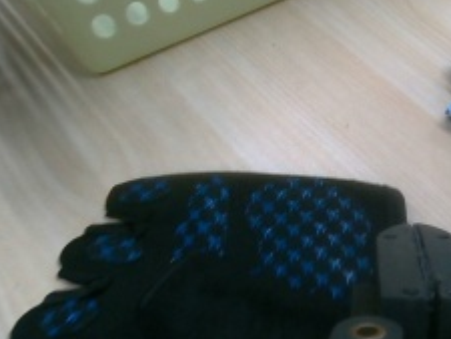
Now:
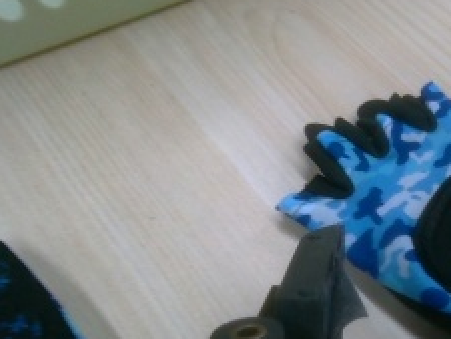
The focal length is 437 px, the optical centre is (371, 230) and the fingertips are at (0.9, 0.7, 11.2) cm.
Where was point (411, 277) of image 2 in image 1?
out of view
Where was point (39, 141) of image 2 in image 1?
[250, 78]
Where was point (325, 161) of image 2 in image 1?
out of view
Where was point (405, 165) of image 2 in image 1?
out of view
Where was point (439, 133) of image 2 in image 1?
out of view
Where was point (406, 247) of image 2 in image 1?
out of view
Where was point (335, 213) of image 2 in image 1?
out of view
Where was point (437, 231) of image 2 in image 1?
out of view
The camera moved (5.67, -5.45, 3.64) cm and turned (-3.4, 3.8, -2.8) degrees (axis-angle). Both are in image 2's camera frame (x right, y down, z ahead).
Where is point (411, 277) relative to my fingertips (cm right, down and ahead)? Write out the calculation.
In image 1: out of view, so can't triangulate
Estimated depth ≈ 13.9 cm
Right of the camera = (x - centre x) · depth / focal length = (411 - 371) · 13.9 / 437 = 1.3 cm
Down from the camera = (y - centre y) · depth / focal length = (277 - 230) · 13.9 / 437 = 1.5 cm
From the fingertips = (right, down, depth) - fingertips = (1.3, 1.5, 13.9) - (0.9, 0.7, 11.2) = (0.4, 0.8, 2.7) cm
Between the fingers? no
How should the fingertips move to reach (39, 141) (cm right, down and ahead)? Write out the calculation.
In image 1: (250, 78)
Lens distortion: small
Corrected for the turn = (250, 78) rotated by (3.4, -3.8, 2.8) degrees = (224, 38)
Disparity in x = 224 - 39 = 185 px
Pixels from centre = 224 - 371 = -147 px
Depth = (focal length · move right - pixels from centre · move ahead) / disparity = (437 · 5.67 - (-147) · 3.64) / 185 = (2477.79 - (-535.08)) / 185 = 3012.87 / 185 = 16.3 cm
Right of the camera = (x - centre x) · depth / focal length = (39 - 371) · 16.3 / 437 = -12.4 cm
Down from the camera = (y - centre y) · depth / focal length = (141 - 230) · 16.3 / 437 = -3.3 cm
From the fingertips = (right, down, depth) - fingertips = (-12.4, -3.3, 16.3) - (0.9, 0.7, 11.2) = (-13.3, -4.0, 5.1) cm
Between the fingers? no
